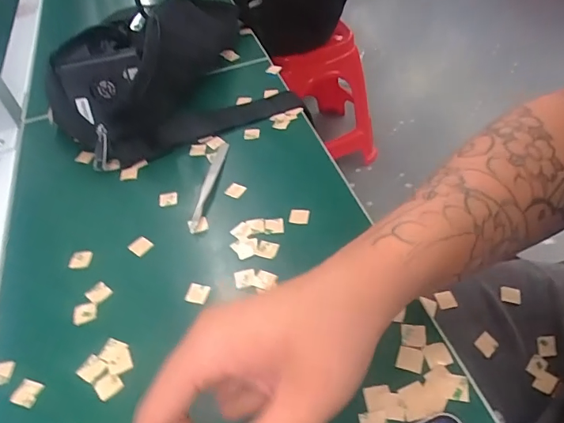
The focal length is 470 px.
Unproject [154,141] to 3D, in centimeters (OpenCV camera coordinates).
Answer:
(-13.0, -7.2, 48.3)

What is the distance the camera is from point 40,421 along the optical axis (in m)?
0.306

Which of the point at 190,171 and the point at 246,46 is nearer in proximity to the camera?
the point at 190,171

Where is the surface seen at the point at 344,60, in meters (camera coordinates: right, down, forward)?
(0.180, -0.433, 1.316)

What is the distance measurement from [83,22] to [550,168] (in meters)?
0.793

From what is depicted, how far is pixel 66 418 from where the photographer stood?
0.998 feet

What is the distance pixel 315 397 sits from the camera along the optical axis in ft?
0.694

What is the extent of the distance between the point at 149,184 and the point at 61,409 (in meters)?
0.212

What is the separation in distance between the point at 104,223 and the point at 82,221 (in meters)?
0.022

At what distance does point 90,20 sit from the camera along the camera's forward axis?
0.821m

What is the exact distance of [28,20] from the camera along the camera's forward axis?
842mm

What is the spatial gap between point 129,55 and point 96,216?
16.3 cm

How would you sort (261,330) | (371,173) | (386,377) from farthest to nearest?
(371,173)
(386,377)
(261,330)

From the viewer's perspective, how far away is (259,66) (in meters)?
0.591

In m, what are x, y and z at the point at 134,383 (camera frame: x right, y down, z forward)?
(-0.095, 0.111, 0.312)

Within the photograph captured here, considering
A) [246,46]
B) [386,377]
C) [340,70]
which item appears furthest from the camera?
[340,70]

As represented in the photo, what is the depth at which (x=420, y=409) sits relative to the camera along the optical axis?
0.905ft

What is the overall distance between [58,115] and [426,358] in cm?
43.1

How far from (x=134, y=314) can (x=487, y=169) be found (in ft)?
0.879

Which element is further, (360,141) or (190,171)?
(360,141)

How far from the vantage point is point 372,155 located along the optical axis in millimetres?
1530

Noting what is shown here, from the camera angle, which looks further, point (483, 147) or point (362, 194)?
point (362, 194)

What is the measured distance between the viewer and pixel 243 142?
0.483m
